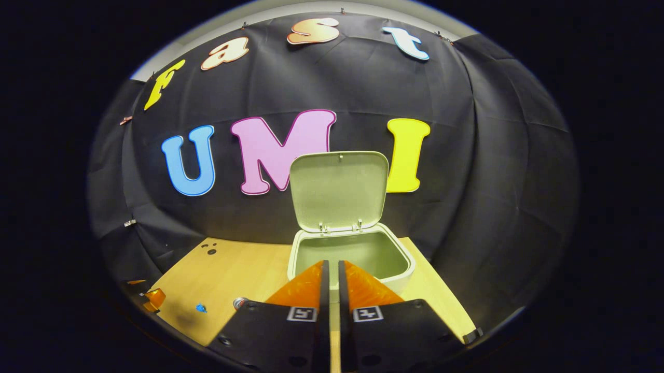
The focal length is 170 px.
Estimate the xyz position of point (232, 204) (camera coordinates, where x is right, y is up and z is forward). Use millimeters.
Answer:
(-401, -54, 592)

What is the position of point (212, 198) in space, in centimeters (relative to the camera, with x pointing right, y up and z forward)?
(-50.1, -2.6, 57.3)

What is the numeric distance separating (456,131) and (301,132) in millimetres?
576

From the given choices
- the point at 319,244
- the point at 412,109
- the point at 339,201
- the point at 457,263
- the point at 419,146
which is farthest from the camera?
the point at 457,263

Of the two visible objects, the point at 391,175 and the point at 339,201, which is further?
the point at 391,175

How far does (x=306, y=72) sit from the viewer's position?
15.42 inches

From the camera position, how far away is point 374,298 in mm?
82

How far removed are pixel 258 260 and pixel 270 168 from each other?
0.44m

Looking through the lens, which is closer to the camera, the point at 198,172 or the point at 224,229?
the point at 198,172

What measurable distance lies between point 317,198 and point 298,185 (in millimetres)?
50

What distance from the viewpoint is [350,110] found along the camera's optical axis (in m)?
0.45

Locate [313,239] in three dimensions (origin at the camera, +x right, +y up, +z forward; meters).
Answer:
(-0.041, -0.119, 0.367)

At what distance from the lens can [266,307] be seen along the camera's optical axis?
0.203 ft

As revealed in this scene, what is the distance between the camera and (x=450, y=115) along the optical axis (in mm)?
438

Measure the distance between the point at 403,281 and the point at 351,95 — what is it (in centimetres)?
54.2

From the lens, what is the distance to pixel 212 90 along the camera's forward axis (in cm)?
37.7

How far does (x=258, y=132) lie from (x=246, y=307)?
0.54 m

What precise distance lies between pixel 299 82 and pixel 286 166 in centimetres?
31.9

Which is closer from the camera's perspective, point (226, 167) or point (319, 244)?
point (319, 244)

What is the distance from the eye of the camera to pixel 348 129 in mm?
476

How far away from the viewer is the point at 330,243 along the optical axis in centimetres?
38.7

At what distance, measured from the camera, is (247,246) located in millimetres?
708

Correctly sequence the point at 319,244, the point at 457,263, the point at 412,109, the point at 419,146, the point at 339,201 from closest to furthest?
the point at 339,201 < the point at 319,244 < the point at 412,109 < the point at 419,146 < the point at 457,263
